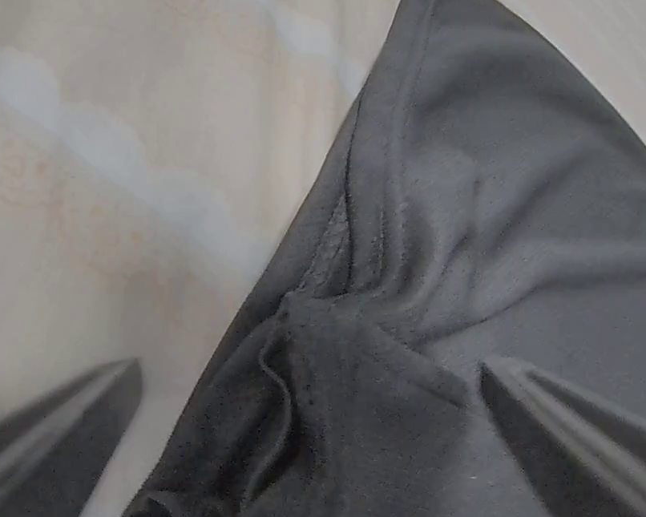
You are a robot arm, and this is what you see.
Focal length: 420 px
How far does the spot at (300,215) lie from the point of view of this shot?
approximately 11.9 cm

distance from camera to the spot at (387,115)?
approximately 14.0 cm

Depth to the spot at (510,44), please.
approximately 18.7 cm

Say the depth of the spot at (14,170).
approximately 8.6 cm

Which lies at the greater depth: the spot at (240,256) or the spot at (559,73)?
the spot at (559,73)

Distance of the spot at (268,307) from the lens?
approximately 10.9 cm

